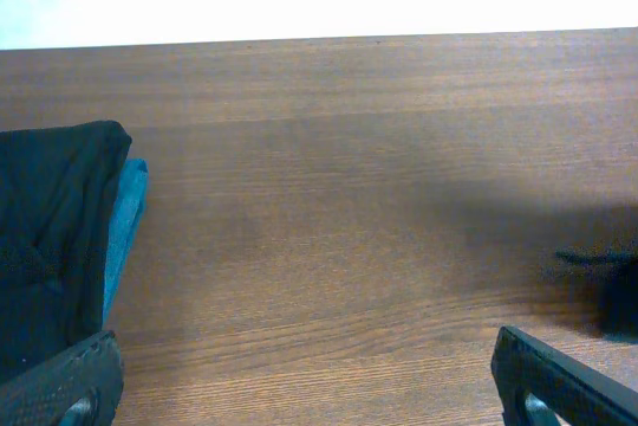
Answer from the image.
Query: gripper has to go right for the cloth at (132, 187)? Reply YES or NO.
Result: NO
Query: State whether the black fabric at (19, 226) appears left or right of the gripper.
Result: left
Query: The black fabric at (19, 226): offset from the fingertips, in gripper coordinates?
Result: 21.0 cm to the left, 5.7 cm down, 17.2 cm forward
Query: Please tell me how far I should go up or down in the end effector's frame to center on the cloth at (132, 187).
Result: 6.6 cm down
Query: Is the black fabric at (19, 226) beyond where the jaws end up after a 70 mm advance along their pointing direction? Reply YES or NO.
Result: YES
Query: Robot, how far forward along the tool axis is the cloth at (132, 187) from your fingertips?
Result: about 26.8 cm
